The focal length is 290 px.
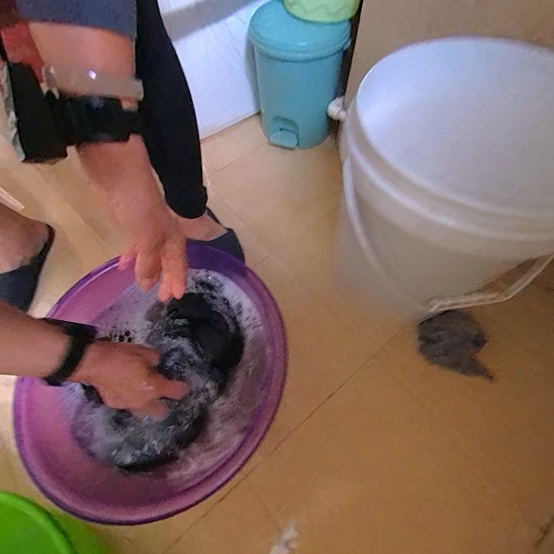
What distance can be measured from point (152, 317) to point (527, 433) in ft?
2.104

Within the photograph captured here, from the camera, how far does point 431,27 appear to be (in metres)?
0.491

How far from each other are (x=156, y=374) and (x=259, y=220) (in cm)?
42.4

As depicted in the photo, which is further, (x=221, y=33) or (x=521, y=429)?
(x=221, y=33)

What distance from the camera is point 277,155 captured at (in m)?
0.802

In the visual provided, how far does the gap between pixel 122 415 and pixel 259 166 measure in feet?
2.132

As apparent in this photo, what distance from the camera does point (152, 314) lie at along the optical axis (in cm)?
49.7

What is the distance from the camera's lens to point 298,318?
0.588m

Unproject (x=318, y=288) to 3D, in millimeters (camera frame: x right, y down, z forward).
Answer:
(86, 24, 605)

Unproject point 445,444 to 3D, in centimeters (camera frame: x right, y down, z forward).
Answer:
(26.9, 26.8, 46.2)

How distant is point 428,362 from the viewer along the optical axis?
20.15 inches

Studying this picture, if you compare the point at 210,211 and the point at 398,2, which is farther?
the point at 210,211

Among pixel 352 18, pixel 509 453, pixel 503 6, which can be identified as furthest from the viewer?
pixel 352 18

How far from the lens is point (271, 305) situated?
1.467ft

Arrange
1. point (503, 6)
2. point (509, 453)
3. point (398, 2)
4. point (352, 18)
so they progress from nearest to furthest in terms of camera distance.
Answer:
point (503, 6) → point (509, 453) → point (398, 2) → point (352, 18)

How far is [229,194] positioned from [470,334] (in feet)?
1.978

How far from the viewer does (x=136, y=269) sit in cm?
32.1

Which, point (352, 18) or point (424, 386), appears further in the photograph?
point (352, 18)

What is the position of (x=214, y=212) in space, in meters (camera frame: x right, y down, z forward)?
(-0.153, -0.157, 0.703)

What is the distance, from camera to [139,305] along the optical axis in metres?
0.508

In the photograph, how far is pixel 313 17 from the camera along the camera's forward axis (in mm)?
565

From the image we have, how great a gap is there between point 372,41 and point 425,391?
662mm

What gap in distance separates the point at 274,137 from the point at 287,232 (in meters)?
0.294
